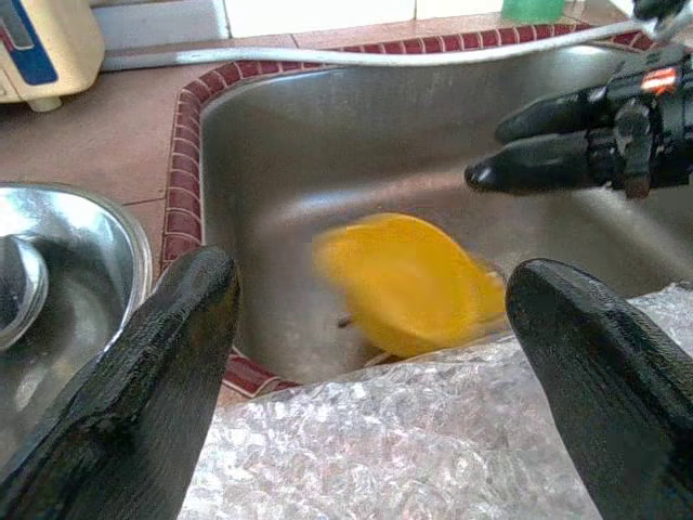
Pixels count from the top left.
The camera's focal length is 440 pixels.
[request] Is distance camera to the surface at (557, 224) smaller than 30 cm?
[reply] nope
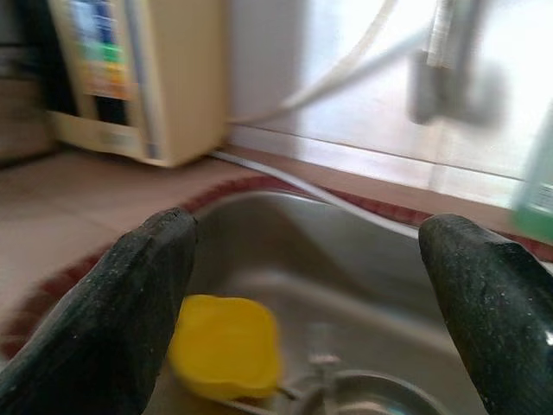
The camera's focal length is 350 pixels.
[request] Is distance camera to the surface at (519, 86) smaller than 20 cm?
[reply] nope
